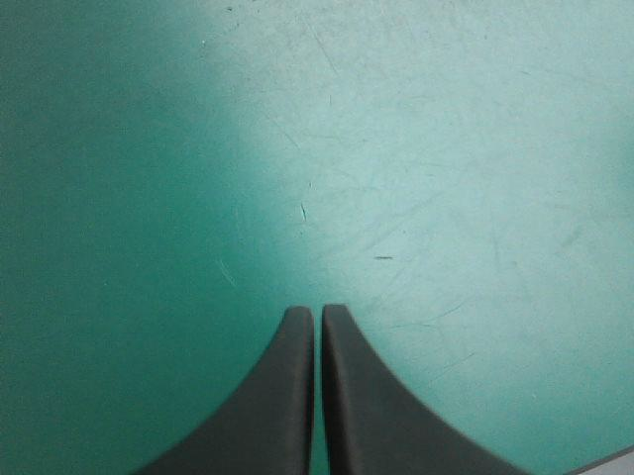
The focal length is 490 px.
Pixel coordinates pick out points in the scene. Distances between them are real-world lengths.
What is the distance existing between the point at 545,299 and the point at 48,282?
26.0cm

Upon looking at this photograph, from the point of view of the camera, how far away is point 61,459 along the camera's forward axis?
0.243 m

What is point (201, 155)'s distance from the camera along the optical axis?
27.4 centimetres

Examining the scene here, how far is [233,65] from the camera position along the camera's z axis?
0.284m

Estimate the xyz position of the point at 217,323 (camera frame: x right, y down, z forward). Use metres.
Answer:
(-0.050, 0.058, 0.255)

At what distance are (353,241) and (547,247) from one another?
0.335ft

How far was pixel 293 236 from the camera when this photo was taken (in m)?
0.264

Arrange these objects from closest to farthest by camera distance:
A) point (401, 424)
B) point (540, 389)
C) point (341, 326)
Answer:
point (401, 424)
point (341, 326)
point (540, 389)

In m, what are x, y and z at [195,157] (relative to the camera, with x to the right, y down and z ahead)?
(-0.065, -0.031, 0.274)

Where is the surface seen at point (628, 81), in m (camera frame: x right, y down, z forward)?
(0.177, -0.074, 0.278)

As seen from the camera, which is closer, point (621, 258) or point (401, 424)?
point (401, 424)

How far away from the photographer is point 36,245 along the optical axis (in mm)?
265

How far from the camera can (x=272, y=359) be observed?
0.090m

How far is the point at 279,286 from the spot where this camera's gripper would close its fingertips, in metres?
0.140

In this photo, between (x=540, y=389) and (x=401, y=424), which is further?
(x=540, y=389)

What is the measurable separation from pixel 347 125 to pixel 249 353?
135 millimetres

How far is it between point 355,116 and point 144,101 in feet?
0.395

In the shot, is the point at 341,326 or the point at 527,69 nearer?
the point at 341,326

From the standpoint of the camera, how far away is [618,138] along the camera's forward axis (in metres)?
0.271

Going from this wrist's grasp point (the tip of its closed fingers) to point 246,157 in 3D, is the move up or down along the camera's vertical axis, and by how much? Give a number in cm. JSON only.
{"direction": "up", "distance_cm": 6.2}

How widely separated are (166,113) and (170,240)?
74 mm

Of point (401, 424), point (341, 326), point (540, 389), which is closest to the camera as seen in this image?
point (401, 424)

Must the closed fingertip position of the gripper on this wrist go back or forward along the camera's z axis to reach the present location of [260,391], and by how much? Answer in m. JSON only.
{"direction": "back", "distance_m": 0.040}

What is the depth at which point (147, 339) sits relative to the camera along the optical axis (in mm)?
254

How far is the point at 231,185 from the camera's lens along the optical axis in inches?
10.63

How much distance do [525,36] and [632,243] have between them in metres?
0.129

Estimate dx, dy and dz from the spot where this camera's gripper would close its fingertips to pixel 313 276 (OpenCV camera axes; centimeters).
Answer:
(-0.1, 0.3, 13.9)
